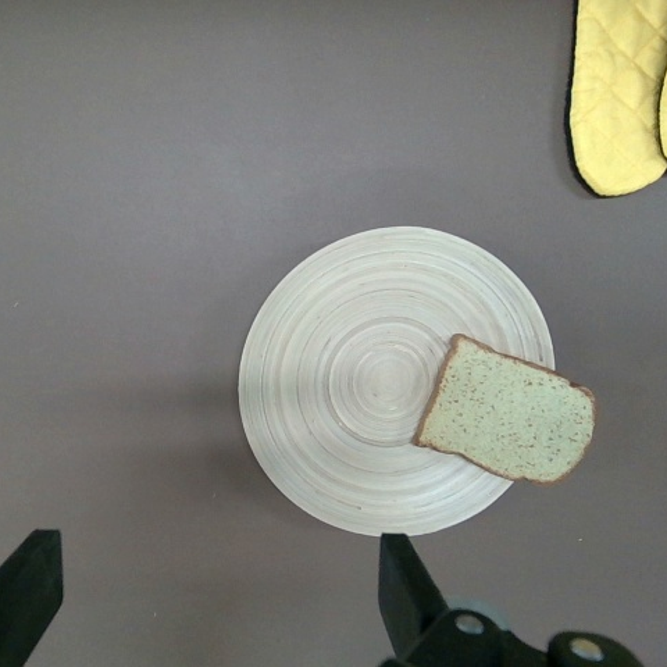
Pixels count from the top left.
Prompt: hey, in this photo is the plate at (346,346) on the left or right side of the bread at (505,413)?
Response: left

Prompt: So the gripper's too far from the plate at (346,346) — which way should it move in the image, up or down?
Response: up

